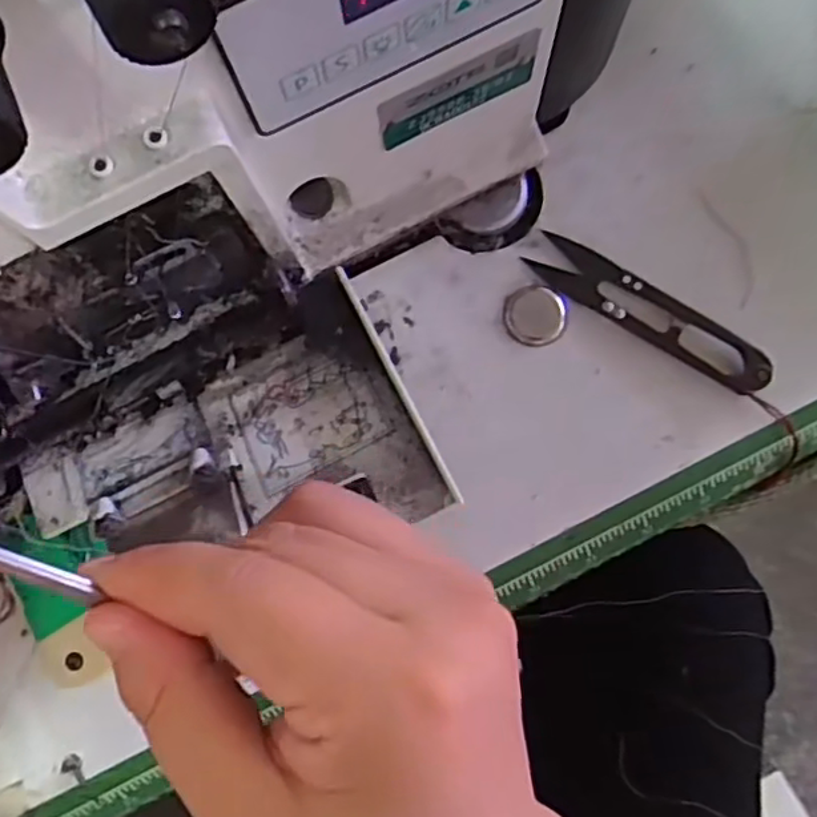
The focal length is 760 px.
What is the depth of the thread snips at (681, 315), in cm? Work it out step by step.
Endpoints: (523, 257), (762, 390)
Physical size ≈ 10.5 cm
Apparent size = √((762 − 523)² + (390 − 257)²) = 274 px
Depth = focal length × physical size ÷ apparent size = 760 × 10.5 ÷ 274 = 29.1 cm
